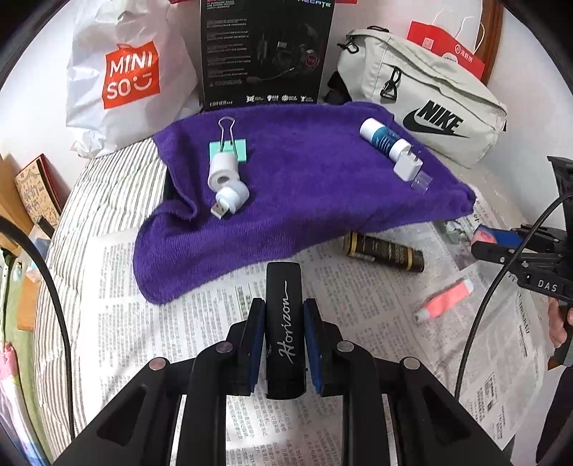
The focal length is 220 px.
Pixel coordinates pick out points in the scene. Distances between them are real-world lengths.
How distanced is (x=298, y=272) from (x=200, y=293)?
77mm

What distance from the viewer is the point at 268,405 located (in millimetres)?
113

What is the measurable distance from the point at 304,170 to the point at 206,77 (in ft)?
0.809

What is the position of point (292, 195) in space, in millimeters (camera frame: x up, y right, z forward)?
(52, 9, 207)

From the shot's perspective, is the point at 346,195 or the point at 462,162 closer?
the point at 346,195

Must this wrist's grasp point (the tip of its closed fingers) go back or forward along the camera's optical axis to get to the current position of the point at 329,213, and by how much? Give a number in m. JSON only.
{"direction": "forward", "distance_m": 0.026}

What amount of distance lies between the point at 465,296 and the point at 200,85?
47.4 centimetres

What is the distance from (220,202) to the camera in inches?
7.02

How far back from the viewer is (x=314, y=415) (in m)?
0.109

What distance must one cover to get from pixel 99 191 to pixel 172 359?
241 mm

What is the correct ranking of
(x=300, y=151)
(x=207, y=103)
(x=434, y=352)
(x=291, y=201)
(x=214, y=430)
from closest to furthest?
(x=214, y=430), (x=434, y=352), (x=291, y=201), (x=300, y=151), (x=207, y=103)

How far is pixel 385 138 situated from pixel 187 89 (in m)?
0.310

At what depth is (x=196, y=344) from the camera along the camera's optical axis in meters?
0.133

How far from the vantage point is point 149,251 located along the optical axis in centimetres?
13.2

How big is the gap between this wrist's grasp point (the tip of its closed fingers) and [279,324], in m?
0.020

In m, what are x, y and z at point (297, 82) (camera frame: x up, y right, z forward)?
(0.296, 0.025, 0.310)

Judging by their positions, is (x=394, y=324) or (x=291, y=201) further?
(x=291, y=201)

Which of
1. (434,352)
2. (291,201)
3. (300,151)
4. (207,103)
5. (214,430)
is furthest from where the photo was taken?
(207,103)

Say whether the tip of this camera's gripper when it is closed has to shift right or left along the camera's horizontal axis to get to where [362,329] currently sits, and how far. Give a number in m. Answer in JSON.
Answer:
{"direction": "right", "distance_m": 0.059}

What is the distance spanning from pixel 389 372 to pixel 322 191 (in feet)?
0.592

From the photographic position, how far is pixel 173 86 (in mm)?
225

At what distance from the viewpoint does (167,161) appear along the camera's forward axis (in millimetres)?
178

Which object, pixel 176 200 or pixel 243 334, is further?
pixel 176 200

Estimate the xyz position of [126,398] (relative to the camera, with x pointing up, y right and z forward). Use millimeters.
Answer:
(-47, -50, 44)

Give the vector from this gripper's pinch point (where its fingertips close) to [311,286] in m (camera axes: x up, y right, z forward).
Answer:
(0.006, 0.021, 0.034)

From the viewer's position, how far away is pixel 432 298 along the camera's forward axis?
0.162 m

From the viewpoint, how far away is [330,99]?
0.376 m
